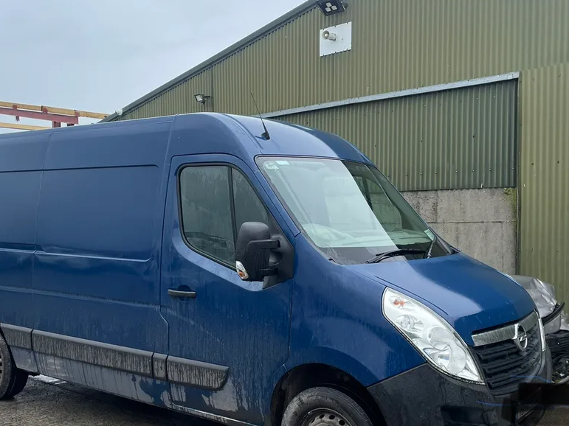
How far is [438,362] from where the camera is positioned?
347 cm

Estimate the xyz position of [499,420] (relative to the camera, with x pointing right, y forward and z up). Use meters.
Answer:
(1.20, 3.58, -1.16)

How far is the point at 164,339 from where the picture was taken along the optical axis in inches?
179

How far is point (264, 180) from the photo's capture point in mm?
4212

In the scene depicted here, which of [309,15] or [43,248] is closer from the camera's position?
[43,248]

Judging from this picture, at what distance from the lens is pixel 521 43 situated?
9.34m

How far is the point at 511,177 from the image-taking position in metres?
9.05

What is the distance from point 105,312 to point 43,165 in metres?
1.57

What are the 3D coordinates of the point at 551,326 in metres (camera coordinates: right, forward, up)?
(2.45, 5.92, -1.04)

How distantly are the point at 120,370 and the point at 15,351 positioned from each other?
1521 mm

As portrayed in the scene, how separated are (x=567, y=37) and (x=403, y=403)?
286 inches

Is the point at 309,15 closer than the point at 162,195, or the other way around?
the point at 162,195

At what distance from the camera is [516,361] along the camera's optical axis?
3.80 m

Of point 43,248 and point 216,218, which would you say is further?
point 43,248

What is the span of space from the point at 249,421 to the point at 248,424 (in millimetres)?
37

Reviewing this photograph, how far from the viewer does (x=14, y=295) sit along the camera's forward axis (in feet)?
18.6

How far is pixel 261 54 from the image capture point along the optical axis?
41.8 ft

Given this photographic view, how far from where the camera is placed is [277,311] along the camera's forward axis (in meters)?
3.96

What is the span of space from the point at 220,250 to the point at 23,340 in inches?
95.6

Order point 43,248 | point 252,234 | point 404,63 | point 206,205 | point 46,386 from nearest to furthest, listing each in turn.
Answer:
point 252,234, point 206,205, point 43,248, point 46,386, point 404,63

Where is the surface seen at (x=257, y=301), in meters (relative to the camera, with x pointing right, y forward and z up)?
(-0.17, 4.04, -0.56)

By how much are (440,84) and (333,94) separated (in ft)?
6.94

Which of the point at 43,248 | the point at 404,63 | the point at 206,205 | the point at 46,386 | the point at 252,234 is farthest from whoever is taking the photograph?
the point at 404,63
